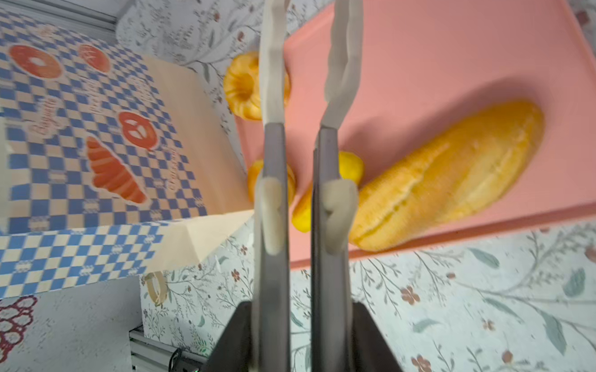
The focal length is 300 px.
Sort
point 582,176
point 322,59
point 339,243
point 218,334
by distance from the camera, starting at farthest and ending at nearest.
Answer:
point 218,334 > point 322,59 > point 582,176 > point 339,243

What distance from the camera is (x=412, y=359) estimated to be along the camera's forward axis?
32.7cm

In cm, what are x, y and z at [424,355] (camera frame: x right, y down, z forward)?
(12.6, 15.6, 31.8)

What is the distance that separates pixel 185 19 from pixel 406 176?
0.506 m

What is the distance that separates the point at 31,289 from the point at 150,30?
0.513 meters

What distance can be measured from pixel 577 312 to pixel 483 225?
0.082 metres

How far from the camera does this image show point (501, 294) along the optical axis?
0.882 feet

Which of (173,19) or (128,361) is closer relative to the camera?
(173,19)

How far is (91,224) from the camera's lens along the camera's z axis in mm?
262

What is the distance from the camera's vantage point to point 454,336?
29.8 cm

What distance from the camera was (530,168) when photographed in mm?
241

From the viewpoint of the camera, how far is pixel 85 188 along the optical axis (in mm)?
269

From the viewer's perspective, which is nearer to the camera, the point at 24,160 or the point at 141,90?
the point at 24,160

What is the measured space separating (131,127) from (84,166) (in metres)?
0.084

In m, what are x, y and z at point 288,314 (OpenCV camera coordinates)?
(-0.002, 0.031, 0.083)

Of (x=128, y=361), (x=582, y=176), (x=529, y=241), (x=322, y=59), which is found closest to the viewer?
(x=582, y=176)

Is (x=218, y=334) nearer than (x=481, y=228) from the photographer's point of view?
No

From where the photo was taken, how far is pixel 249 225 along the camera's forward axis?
0.469 meters

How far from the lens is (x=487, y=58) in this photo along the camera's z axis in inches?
9.78

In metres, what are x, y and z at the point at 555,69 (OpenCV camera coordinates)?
(0.202, -0.086, 0.222)

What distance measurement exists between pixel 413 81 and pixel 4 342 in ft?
2.688

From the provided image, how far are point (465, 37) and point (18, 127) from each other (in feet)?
1.288

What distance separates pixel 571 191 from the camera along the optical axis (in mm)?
227
